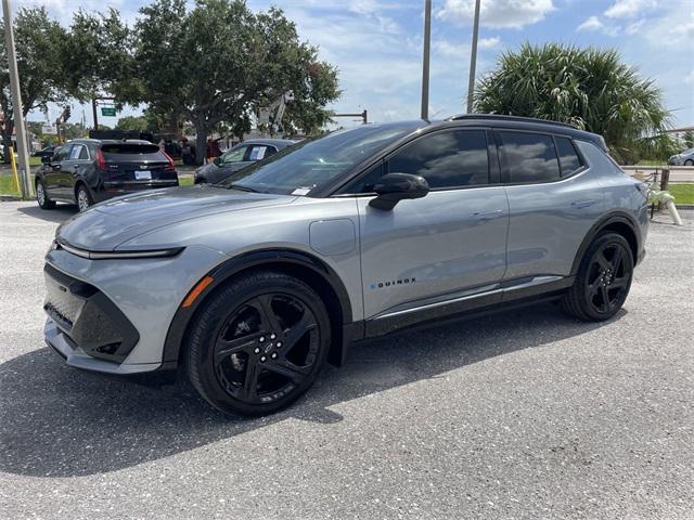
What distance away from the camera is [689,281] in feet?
19.9

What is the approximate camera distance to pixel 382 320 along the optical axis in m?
3.31

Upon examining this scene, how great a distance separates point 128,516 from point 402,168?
2.36 meters

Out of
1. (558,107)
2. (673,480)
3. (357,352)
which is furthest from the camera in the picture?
(558,107)

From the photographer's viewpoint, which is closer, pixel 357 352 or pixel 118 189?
pixel 357 352

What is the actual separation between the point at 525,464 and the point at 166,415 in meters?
1.88

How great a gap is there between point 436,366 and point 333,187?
1.42 meters

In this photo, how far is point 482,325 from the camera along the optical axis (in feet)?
14.9

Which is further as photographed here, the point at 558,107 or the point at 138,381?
the point at 558,107

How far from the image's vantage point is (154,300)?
2.59m

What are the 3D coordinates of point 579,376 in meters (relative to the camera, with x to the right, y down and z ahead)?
(1.51, 0.76, 3.57)

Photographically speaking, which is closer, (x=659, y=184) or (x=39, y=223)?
(x=39, y=223)

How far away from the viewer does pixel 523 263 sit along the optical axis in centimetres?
391

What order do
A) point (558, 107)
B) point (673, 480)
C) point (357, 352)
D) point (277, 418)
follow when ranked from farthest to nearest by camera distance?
point (558, 107)
point (357, 352)
point (277, 418)
point (673, 480)

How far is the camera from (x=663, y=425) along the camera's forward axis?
2.96 meters

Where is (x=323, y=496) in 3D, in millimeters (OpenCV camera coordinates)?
(-100, 1012, 2352)

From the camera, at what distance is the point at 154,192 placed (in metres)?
3.72

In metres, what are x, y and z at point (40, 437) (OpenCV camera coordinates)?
(-1.54, 0.89, 2.77)

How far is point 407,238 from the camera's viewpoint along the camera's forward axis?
329 centimetres

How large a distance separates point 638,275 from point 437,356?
3.67m

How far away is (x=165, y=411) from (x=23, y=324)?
2.03m

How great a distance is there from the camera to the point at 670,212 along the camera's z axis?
35.2 feet

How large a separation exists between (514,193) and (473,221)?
493mm
